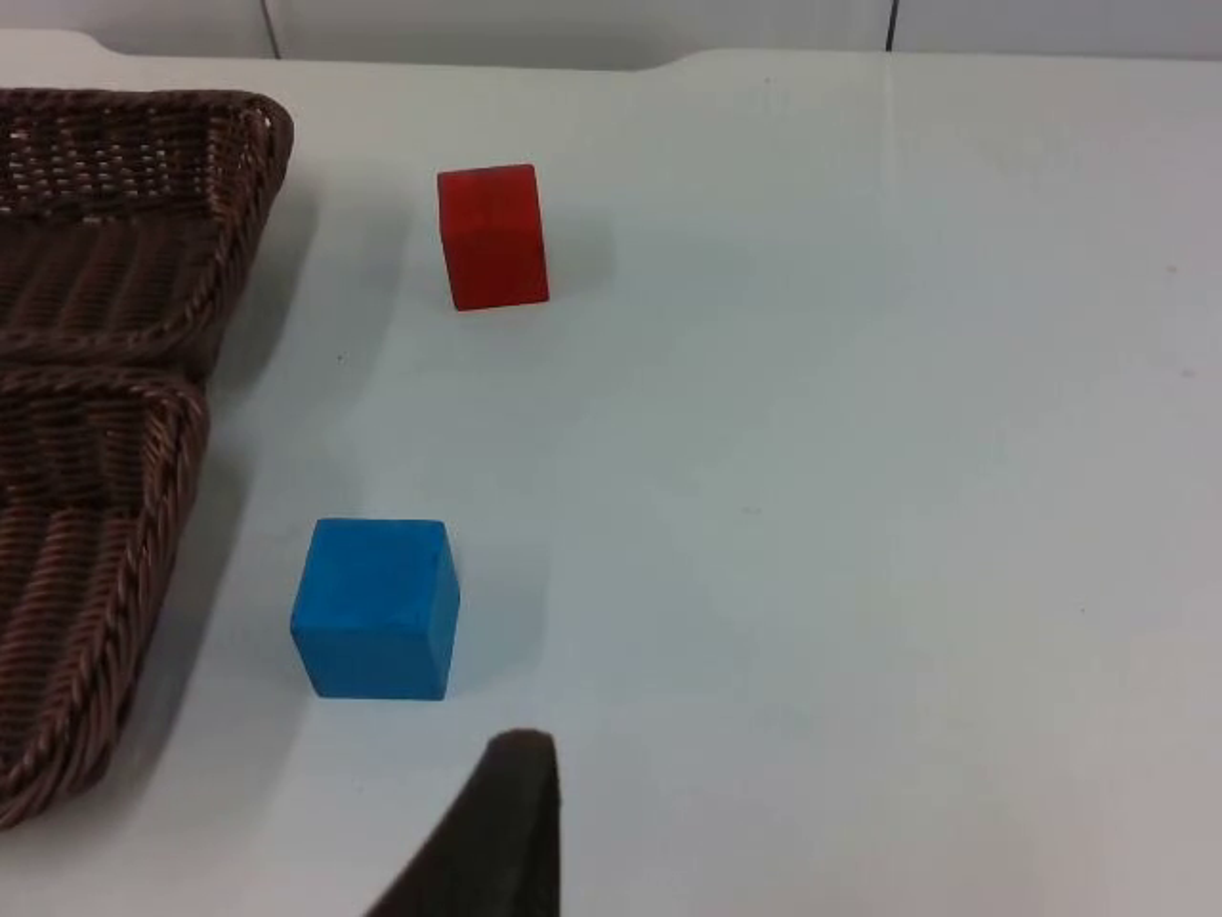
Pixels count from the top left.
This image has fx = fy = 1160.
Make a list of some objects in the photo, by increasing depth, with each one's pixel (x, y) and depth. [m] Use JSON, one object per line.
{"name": "blue cube", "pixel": [377, 604], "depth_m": 0.411}
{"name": "brown wicker basket", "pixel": [98, 467], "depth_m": 0.482}
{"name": "red cube", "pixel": [489, 218], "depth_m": 0.552}
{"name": "brown wicker basket", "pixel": [132, 224], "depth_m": 0.615}

